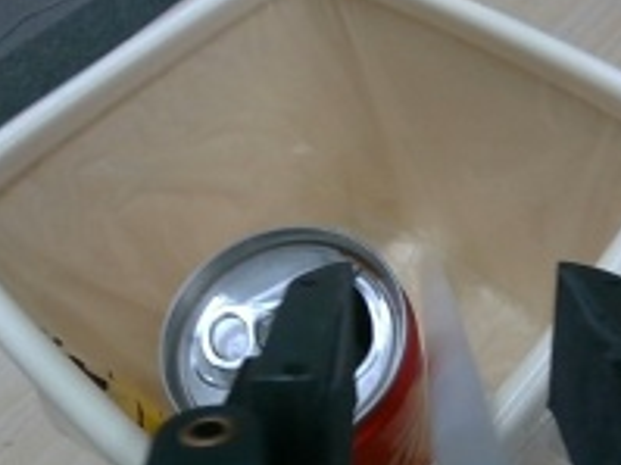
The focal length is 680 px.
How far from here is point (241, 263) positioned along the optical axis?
15.5 cm

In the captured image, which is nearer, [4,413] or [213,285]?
[213,285]

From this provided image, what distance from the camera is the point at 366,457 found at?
138 mm

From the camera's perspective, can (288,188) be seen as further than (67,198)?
Yes

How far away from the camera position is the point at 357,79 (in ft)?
0.858

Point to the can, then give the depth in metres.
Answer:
[229,298], 0.151 metres

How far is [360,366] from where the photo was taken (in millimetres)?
138

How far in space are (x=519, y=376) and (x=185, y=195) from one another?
0.510 ft

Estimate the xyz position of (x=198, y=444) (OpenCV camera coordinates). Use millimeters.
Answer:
(-11, 21, 69)

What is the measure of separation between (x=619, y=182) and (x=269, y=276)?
112 mm

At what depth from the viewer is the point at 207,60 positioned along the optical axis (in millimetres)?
232

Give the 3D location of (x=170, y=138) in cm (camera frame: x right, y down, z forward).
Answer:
(-4.6, -3.1, 23.8)

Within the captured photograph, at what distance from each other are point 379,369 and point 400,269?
0.589 ft

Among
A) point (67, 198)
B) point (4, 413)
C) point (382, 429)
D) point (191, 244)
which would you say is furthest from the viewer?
point (4, 413)

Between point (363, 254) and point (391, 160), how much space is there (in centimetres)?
14.1

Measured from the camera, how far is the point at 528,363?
5.22 inches

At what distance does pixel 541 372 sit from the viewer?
13.1 centimetres

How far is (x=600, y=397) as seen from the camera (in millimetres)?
78
